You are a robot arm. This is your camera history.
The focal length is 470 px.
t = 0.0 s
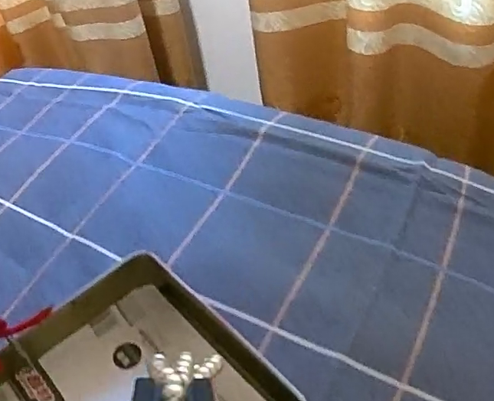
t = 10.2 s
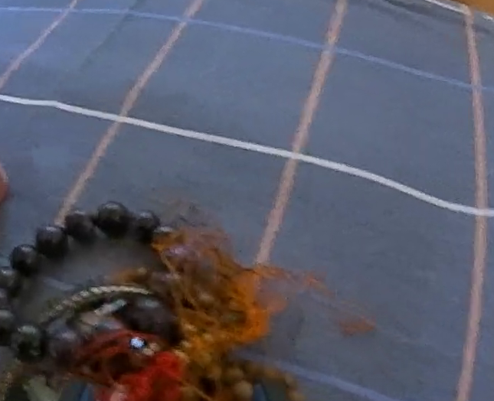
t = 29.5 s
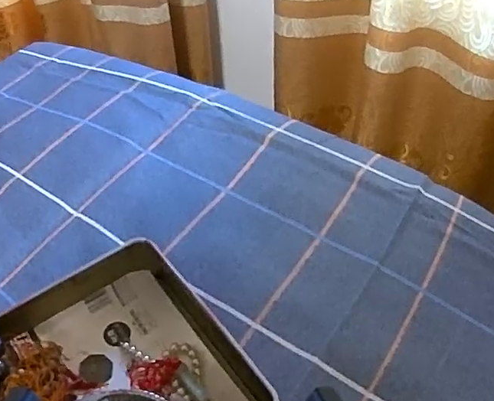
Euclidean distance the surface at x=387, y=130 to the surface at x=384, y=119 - 2.3 centimeters
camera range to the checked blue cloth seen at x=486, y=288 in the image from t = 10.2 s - 17.6 centimeters
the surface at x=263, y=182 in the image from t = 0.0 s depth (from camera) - 37.7 centimeters
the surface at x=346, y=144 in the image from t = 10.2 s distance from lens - 21.9 centimeters
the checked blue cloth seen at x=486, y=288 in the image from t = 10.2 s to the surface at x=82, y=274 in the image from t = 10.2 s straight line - 16.7 centimeters
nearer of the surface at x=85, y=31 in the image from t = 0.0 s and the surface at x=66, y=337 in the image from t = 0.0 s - The surface at x=66, y=337 in the image from t = 0.0 s
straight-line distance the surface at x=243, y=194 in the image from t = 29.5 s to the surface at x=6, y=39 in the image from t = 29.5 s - 96.1 centimeters
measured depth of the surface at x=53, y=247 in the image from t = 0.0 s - 35.1 centimeters
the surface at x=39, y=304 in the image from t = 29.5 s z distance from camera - 27.6 centimeters
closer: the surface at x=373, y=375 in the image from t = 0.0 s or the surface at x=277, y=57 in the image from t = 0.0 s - The surface at x=373, y=375 in the image from t = 0.0 s
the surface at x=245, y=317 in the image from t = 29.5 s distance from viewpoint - 31.0 centimeters
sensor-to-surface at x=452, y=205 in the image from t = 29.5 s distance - 37.4 centimeters
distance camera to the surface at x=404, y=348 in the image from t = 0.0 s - 26.7 centimeters
